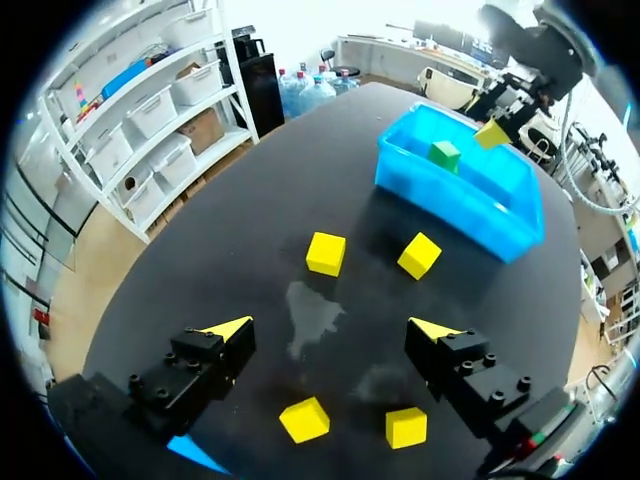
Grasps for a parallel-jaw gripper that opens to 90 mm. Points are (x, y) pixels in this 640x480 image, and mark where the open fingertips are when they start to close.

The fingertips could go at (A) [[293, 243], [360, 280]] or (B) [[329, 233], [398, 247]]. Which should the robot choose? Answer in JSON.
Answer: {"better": "A", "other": "misses"}

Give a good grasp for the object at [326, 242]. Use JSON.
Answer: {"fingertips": [[302, 252], [351, 264]]}

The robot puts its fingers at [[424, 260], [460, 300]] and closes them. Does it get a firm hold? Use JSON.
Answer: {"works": false, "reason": "finger_hits_object"}

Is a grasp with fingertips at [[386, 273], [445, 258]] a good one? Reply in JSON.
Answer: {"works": true}

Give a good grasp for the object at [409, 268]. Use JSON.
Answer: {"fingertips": [[398, 239], [435, 280]]}

